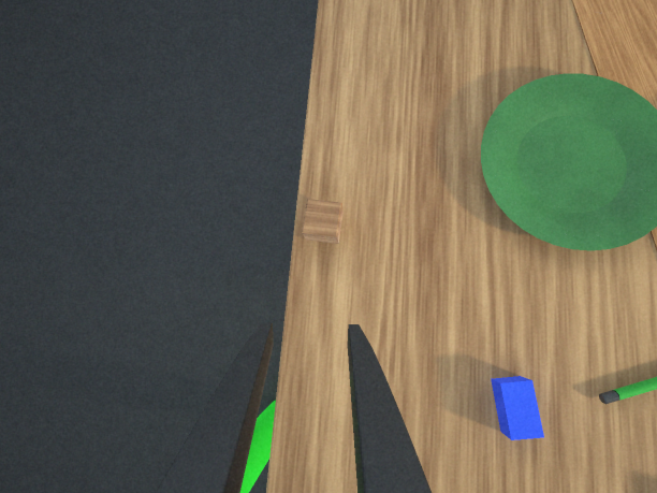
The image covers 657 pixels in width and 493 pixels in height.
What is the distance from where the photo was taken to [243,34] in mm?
1488

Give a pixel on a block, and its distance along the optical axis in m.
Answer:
(516, 408), 0.302 m

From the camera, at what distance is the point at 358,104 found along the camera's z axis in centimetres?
39.0

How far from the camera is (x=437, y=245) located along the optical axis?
35.5 centimetres

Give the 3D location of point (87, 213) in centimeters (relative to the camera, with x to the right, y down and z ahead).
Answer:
(-93.8, -12.9, 138.8)

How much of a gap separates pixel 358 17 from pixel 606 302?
0.390 metres

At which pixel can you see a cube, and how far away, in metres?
(322, 220), 0.333 metres

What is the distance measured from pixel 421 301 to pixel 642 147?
0.256 meters

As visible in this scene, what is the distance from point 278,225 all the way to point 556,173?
1049 mm

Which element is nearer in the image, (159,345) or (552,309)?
(552,309)

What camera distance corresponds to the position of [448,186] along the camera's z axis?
365mm

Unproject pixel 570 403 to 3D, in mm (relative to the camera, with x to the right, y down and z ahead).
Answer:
(213, 138, 320)

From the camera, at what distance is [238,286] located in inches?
50.74

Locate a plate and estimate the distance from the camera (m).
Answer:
(578, 161), 0.354 m

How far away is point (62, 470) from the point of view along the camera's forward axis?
1.213 m

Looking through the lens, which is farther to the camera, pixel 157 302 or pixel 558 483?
pixel 157 302

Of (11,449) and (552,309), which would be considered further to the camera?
(11,449)

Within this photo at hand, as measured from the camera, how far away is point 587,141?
0.357 metres

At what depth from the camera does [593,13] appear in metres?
0.388

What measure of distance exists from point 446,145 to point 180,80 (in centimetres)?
143.8
